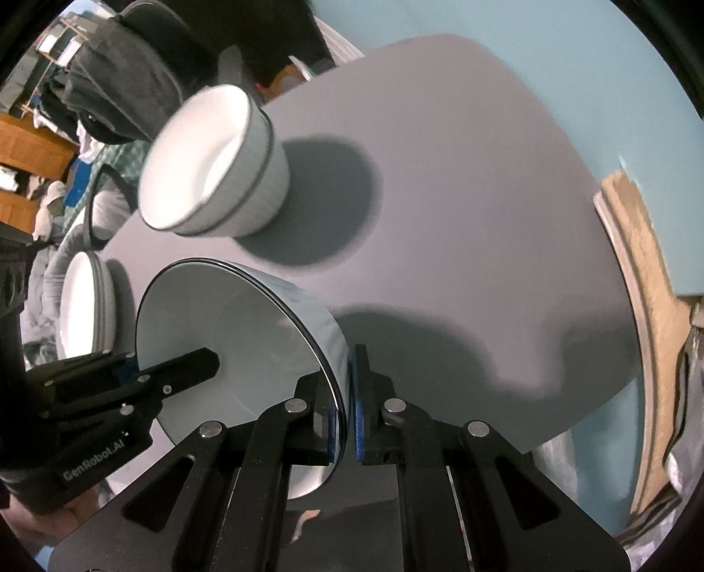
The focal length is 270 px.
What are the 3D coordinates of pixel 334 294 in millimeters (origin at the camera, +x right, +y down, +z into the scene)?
(-7, 7, 203)

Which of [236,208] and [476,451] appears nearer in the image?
[476,451]

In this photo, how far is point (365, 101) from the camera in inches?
8.18

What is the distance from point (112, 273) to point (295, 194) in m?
0.315

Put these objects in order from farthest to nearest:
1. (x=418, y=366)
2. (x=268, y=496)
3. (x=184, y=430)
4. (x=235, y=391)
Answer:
1. (x=418, y=366)
2. (x=235, y=391)
3. (x=184, y=430)
4. (x=268, y=496)

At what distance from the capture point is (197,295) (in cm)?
13.3

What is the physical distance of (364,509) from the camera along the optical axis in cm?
18.0

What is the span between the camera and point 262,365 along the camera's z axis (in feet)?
0.507

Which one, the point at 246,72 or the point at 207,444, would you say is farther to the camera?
the point at 246,72

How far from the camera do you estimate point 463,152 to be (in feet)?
0.597

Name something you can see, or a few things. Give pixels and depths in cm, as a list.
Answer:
- round grey table (462, 198): 18.1 cm

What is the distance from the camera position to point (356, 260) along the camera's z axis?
0.200m

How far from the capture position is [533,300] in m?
0.161

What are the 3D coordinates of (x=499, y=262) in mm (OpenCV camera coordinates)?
(112, -16, 171)

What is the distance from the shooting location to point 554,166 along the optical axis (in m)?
0.158

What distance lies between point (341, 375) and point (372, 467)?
141 millimetres

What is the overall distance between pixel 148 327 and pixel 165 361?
2.5 centimetres
